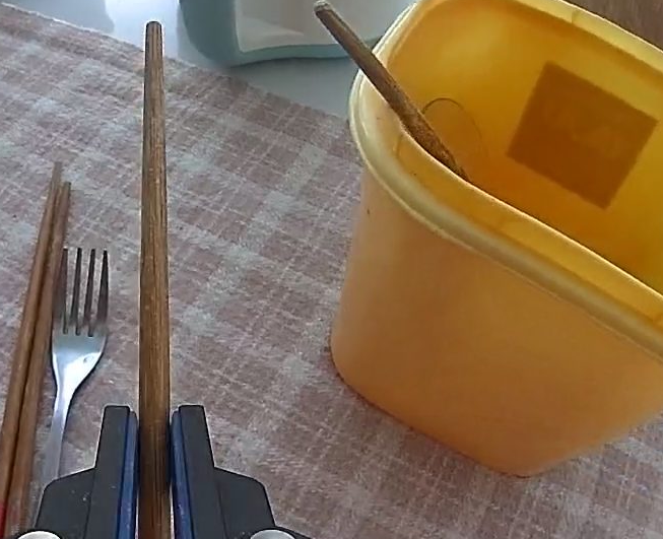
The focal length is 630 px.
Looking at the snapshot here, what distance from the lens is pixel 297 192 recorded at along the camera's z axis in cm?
31.2

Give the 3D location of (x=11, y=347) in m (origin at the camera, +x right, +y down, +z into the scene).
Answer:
(-0.136, 0.035, 0.241)

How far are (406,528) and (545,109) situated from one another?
6.66 inches

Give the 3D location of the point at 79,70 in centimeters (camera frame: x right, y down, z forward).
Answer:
(-14.6, -12.1, 33.9)

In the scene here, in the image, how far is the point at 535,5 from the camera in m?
0.201

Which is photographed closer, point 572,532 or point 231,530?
point 231,530

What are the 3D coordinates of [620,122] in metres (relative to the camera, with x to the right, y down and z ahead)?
(0.115, -0.054, 0.219)

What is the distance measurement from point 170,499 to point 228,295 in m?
0.167

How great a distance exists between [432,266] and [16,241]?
0.204 metres

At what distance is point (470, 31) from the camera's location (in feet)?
0.682

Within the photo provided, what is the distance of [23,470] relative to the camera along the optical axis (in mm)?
211

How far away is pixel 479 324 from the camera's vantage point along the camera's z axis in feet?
0.564

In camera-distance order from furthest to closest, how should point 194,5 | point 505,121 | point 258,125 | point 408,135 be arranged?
point 258,125, point 194,5, point 505,121, point 408,135

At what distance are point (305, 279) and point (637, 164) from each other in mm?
155

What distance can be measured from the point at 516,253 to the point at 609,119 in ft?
0.387

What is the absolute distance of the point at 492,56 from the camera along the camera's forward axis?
0.717 feet

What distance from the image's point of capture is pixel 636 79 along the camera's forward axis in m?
0.204

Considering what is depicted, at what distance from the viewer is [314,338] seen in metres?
0.271

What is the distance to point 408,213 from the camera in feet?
0.481

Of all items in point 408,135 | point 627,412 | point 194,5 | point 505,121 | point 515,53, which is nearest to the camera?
point 408,135

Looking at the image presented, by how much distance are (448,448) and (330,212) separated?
0.414 ft

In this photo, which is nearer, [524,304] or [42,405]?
[524,304]

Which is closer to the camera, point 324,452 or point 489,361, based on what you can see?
point 489,361
